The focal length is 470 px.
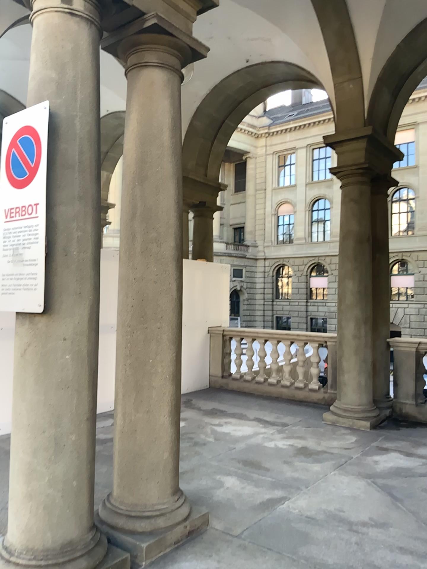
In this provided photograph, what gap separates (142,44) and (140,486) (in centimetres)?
268

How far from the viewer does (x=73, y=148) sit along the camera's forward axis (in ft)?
7.77

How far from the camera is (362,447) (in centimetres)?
459

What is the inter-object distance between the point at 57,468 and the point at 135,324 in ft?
3.03

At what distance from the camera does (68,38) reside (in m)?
2.40

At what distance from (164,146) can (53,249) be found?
39.1 inches

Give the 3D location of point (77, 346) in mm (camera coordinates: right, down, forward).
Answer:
(-669, 340, 2346)

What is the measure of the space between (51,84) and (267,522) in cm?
286

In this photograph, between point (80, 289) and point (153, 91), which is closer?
point (80, 289)

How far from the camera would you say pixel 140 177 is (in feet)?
9.57

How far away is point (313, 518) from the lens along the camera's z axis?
3.09m

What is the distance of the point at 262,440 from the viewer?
4.72 m

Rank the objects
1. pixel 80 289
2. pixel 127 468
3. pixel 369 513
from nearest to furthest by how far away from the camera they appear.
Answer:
pixel 80 289
pixel 127 468
pixel 369 513

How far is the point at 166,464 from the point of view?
2.88 metres

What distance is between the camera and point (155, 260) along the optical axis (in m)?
2.85

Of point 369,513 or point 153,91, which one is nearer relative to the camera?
point 153,91

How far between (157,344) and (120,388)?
1.24 feet

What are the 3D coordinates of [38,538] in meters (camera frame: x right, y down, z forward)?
(-0.84, 1.25, 2.27)

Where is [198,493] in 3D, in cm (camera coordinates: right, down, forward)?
(-11, 156, 342)

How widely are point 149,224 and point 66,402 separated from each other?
114 centimetres

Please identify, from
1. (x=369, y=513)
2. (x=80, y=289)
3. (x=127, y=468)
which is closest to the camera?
(x=80, y=289)

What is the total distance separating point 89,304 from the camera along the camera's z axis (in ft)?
7.86
